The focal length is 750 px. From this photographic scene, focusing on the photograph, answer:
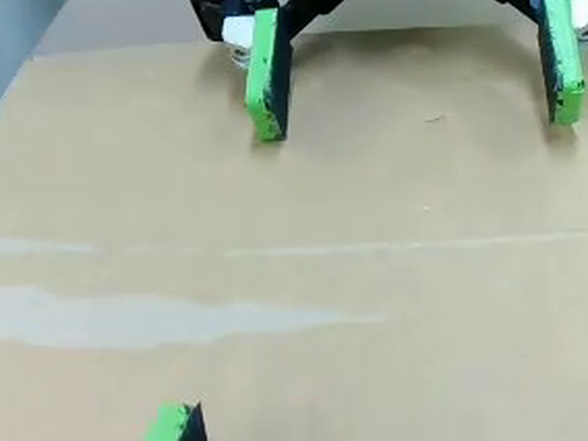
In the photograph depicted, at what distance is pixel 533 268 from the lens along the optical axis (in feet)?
0.581

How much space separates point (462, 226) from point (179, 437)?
3.90 inches

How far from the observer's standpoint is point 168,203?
213 millimetres

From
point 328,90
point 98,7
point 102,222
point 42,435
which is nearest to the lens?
point 42,435

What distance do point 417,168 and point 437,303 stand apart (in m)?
0.049

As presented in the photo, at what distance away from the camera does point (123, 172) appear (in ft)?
0.750

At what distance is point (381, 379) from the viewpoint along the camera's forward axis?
6.29 inches

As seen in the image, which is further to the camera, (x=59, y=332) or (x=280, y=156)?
(x=280, y=156)

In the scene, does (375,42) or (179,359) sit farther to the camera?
(375,42)

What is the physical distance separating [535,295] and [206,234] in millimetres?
87

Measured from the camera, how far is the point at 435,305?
0.173m

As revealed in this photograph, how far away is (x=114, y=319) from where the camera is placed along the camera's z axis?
7.21 inches

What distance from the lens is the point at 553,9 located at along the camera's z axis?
210 millimetres

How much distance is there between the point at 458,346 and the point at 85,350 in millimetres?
88

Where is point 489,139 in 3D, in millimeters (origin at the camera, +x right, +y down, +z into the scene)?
(58, -24, 217)

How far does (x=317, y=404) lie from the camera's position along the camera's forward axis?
0.517ft

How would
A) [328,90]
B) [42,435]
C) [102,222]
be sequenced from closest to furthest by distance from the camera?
[42,435] < [102,222] < [328,90]

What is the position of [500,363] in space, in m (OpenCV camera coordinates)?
(0.045, 0.032, 0.159)

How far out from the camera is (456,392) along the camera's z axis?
15.5 cm

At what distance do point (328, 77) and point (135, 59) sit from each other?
0.263 feet

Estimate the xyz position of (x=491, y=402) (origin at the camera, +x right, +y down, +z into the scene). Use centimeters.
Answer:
(4.1, 3.9, 15.2)

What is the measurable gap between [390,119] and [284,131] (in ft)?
0.113

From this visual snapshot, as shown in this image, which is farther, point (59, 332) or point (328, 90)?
point (328, 90)
